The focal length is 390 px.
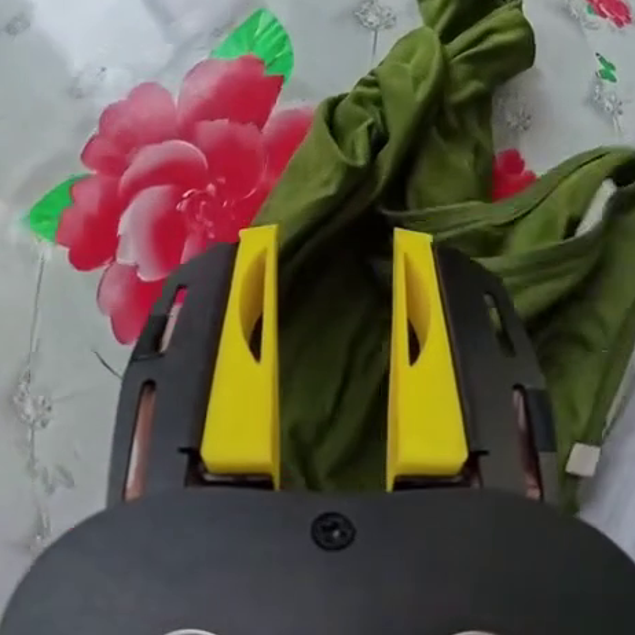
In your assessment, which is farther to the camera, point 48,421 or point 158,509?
point 48,421

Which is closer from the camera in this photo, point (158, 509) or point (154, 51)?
point (158, 509)

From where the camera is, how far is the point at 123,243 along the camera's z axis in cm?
23.5

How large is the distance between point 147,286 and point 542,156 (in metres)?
0.30

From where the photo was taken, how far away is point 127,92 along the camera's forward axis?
0.24 meters

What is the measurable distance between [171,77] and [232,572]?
0.985 ft

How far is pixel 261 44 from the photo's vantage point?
242 millimetres

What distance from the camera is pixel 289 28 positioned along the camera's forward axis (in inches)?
9.58

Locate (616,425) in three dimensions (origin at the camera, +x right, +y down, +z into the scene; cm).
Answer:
(23.4, 10.0, 25.2)

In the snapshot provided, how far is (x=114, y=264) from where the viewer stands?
23.4 centimetres

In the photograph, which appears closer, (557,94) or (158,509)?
(158,509)

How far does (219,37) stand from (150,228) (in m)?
0.16

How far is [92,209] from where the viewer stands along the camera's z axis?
0.23m

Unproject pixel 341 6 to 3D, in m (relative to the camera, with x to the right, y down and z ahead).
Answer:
(0.017, -0.250, 0.246)

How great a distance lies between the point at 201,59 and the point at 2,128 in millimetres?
185

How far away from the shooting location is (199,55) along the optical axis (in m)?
0.24

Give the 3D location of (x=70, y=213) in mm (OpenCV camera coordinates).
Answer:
(-175, -64, 234)

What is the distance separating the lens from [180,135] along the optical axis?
0.779 feet

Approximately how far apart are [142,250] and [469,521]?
23.8cm

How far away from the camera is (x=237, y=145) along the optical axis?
0.781 ft

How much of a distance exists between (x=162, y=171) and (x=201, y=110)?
0.169ft
